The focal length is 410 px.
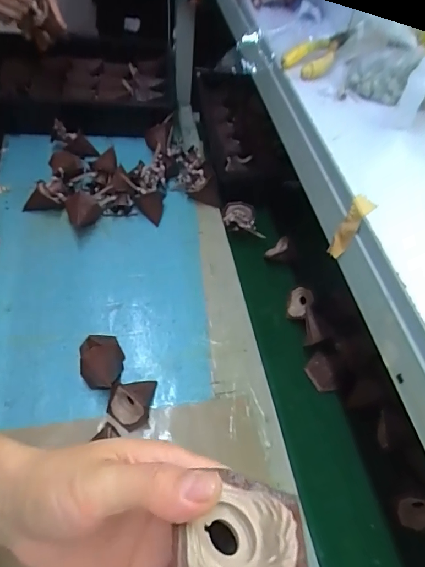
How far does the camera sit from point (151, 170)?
0.839 m

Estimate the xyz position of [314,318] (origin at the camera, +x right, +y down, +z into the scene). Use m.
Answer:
(0.169, 0.058, 0.674)

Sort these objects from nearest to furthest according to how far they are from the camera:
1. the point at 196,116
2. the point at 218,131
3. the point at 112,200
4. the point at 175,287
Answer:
the point at 175,287 < the point at 112,200 < the point at 218,131 < the point at 196,116

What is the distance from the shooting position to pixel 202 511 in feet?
0.546

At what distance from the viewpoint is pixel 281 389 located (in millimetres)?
646

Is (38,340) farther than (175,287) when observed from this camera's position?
No

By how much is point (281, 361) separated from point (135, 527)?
18.65 inches

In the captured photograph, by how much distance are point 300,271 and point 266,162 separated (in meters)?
0.246

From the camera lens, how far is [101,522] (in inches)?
7.23

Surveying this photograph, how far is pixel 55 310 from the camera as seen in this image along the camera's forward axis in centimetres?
67.9

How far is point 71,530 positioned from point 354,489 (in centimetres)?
49.0

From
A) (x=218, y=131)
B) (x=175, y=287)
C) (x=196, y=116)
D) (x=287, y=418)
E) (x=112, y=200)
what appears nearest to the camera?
(x=287, y=418)

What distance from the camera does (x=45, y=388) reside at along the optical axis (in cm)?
59.7

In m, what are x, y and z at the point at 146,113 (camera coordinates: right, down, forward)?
(-0.148, -0.384, 0.914)

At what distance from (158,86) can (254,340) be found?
2.473ft

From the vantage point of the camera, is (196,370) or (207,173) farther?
(207,173)

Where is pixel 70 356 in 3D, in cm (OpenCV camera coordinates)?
(-21.7, 11.2, 61.9)

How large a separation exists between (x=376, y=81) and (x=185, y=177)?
0.474 metres

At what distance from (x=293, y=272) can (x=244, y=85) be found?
1.899ft

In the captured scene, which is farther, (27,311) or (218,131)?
(218,131)

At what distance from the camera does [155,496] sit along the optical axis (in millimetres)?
171

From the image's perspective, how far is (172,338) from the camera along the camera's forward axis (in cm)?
66.4

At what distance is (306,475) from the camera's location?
584 millimetres
